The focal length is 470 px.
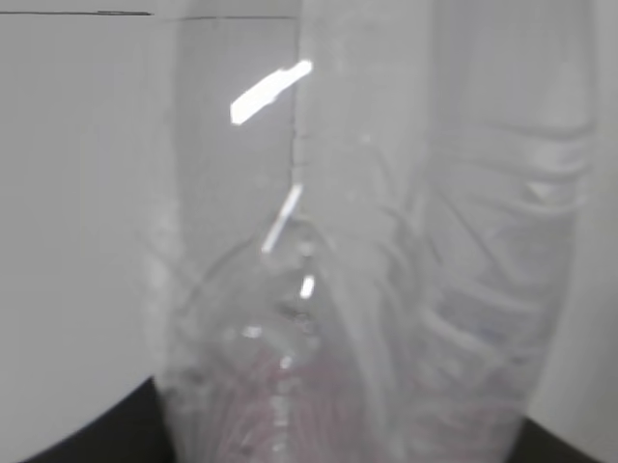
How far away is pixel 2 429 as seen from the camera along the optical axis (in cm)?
25.3

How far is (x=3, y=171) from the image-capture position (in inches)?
10.85

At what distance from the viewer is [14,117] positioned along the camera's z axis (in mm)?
282

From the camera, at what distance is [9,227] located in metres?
0.271

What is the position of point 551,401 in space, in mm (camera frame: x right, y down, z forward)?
(104, 80, 208)

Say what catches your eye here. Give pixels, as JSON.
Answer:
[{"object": "blurred clear bottle", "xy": [367, 290]}]

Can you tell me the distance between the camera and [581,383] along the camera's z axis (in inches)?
7.52

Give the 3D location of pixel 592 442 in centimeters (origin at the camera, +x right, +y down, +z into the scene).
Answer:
(10.8, 8.7, 18.4)

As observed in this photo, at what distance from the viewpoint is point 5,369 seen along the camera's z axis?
0.258 m

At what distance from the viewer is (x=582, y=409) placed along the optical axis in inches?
7.47

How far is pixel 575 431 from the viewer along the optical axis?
0.193m
